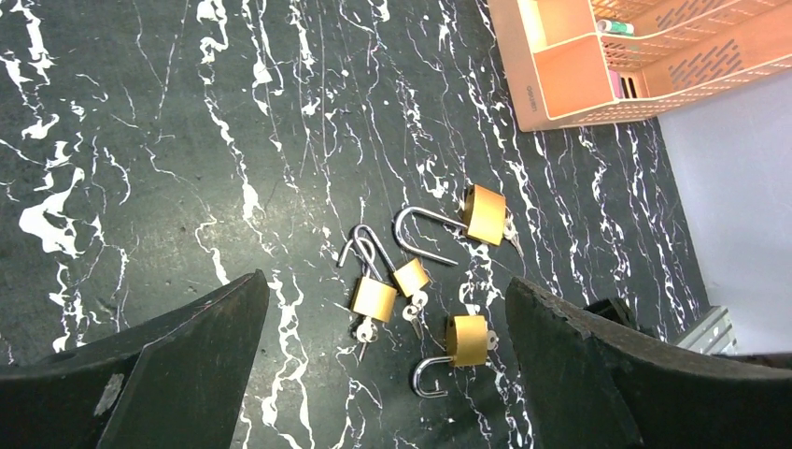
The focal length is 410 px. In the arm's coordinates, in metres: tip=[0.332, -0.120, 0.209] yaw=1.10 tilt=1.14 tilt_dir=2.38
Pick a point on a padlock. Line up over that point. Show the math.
Padlock: at (485, 203)
Where the gripper would land: (251, 289)
Gap right in the picture ≈ 0.233 m
Gap up in the picture ≈ 0.094 m
Picture right, in the arm's axes = (cos(yaw), sin(yaw)) = (cos(1.10), sin(1.10)) = (0.454, 0.891)
Picture up, in the arm's axes = (-sin(yaw), cos(yaw)) = (-0.891, 0.454)
Move = gap right × picture right + gap up × picture up = 0.233 × (0.454, 0.891) + 0.094 × (-0.891, 0.454) = (0.022, 0.250) m
New position = tip + move = (0.332, -0.120) + (0.022, 0.250) = (0.354, 0.130) m
Length of the move = √(0.022² + 0.250²) = 0.251 m
Lined up before moving (within 0.02 m)? 0.251 ≥ 0.02, so no
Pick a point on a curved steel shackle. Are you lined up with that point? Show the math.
Curved steel shackle: at (411, 210)
Where the gripper would land: (251, 289)
Gap right in the picture ≈ 0.143 m
Gap up in the picture ≈ 0.078 m
Picture right, in the arm's axes = (cos(yaw), sin(yaw)) = (cos(1.10), sin(1.10)) = (0.454, 0.891)
Picture up, in the arm's axes = (-sin(yaw), cos(yaw)) = (-0.891, 0.454)
Move = gap right × picture right + gap up × picture up = 0.143 × (0.454, 0.891) + 0.078 × (-0.891, 0.454) = (-0.005, 0.163) m
New position = tip + move = (0.332, -0.120) + (-0.005, 0.163) = (0.327, 0.043) m
Length of the move = √((-0.005)² + 0.163²) = 0.163 m
Lined up (within 0.02 m)? 0.163 ≥ 0.02, so no
